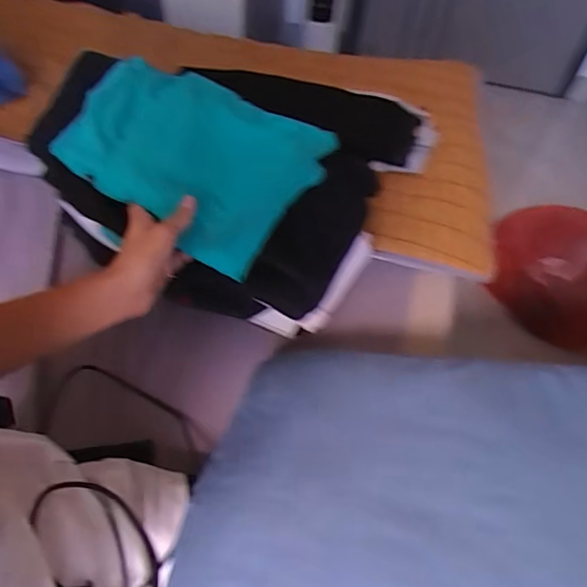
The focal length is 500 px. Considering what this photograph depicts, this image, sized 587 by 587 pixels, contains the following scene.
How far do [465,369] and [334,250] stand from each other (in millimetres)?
195

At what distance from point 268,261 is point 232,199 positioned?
0.266ft

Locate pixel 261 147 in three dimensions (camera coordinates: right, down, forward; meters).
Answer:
(-0.039, -0.174, 0.600)

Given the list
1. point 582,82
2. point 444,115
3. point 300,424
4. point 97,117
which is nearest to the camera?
point 300,424

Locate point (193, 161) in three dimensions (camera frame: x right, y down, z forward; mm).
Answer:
(-110, -146, 558)

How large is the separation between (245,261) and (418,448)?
26.3 cm

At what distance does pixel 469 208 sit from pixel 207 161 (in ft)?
1.61

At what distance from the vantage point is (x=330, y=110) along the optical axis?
3.342 ft

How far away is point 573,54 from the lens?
1.97 metres

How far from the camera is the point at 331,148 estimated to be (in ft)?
2.09

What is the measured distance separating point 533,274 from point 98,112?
1.13 m

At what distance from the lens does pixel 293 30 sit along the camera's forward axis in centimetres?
186.0

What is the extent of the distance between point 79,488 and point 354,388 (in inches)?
10.35

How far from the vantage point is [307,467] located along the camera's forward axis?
42.9 cm

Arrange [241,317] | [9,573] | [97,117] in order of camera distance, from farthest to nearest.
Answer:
[241,317], [97,117], [9,573]

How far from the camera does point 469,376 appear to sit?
481 millimetres

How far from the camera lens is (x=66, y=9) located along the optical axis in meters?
1.14

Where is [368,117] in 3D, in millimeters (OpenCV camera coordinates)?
(149, -349, 995)

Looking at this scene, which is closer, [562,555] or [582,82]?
[562,555]

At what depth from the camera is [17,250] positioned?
915mm

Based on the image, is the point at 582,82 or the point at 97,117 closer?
the point at 97,117

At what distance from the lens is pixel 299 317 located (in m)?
0.59

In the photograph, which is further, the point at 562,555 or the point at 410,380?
the point at 410,380
